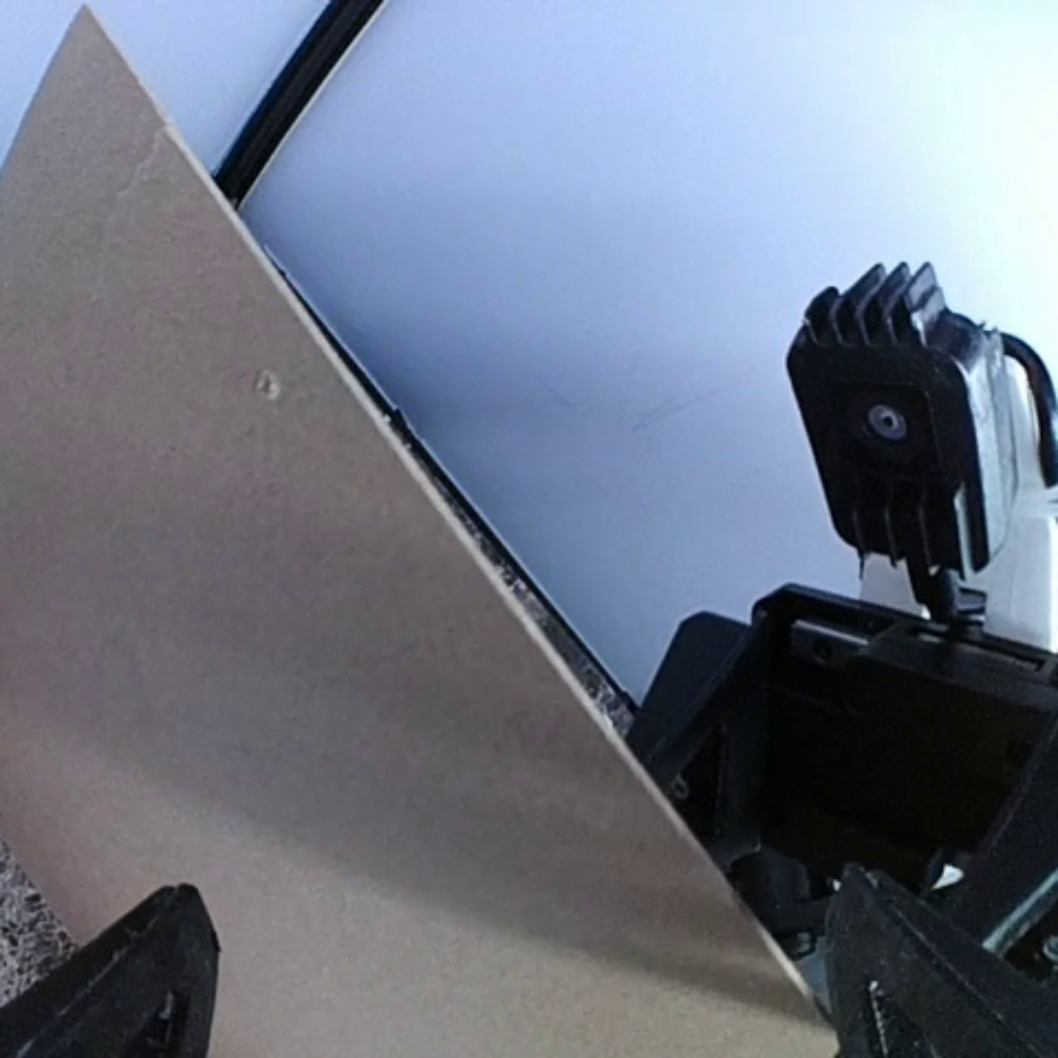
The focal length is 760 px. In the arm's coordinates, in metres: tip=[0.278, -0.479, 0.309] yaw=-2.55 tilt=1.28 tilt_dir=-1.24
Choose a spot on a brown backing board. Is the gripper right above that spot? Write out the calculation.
Brown backing board: pixel (212, 651)
Where the gripper would land: (88, 1009)
Offset right in the image ≈ -0.036 m, ignoring height (the point only appears right of the landing spot because of the viewpoint)
Offset up in the image ≈ 0.061 m
Image right, in the arm's axes = (cos(yaw), sin(yaw)) = (cos(-2.55), sin(-2.55)) = (-0.830, -0.558)
Image up, in the arm's axes = (-sin(yaw), cos(yaw)) = (0.558, -0.830)
Move = offset right × image right + offset up × image up = -0.036 × (-0.830, -0.558) + 0.061 × (0.558, -0.830) = (0.064, -0.031) m
Goal = tip + move = (0.278, -0.479) + (0.064, -0.031) = (0.342, -0.510) m
Distance to move = √(0.064² + (-0.031)²) = 0.071 m
Lined up (within 0.02 m)? 0.071 ≥ 0.02, so no
